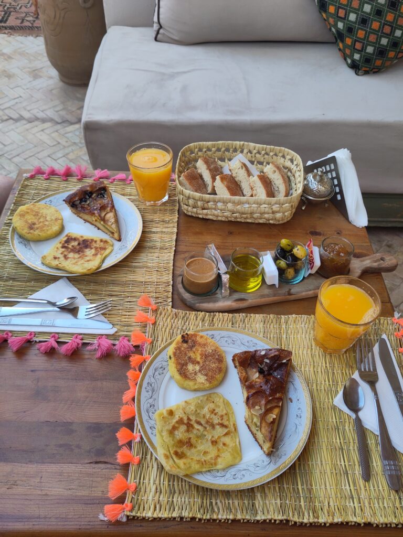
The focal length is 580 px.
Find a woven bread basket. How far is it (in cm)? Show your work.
Pixel: (239, 203)
Edge pixels: (177, 178), (301, 189)
Apparent size = √((301 − 177)² + (189 − 178)²) = 124 px
Real size ≈ 24.3 cm
Depth = focal length × real size / apparent size = 580 × 24.3 / 124 = 113.7 cm
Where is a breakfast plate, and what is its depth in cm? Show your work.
Pixel: (230, 388)
Edge pixels: (143, 369), (301, 450)
Apparent size = √((301 − 143)² + (450 − 369)²) = 178 px
Real size ≈ 25.8 cm
Depth = focal length × real size / apparent size = 580 × 25.8 / 178 = 84.1 cm
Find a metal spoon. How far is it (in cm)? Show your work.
Pixel: (354, 407)
Edge pixels: (351, 378), (367, 480)
Apparent size = √((367 − 351)² + (480 − 378)²) = 103 px
Real size ≈ 15.5 cm
Depth = focal length × real size / apparent size = 580 × 15.5 / 103 = 87.3 cm
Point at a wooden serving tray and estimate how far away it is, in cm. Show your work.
Pixel: (283, 288)
Edge pixels: (189, 306), (397, 264)
Apparent size = √((397 − 189)² + (306 − 264)²) = 212 px
Real size ≈ 37.4 cm
Depth = focal length × real size / apparent size = 580 × 37.4 / 212 = 102.3 cm
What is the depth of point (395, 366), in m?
0.918
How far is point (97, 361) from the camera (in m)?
0.926
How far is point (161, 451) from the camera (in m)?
0.801
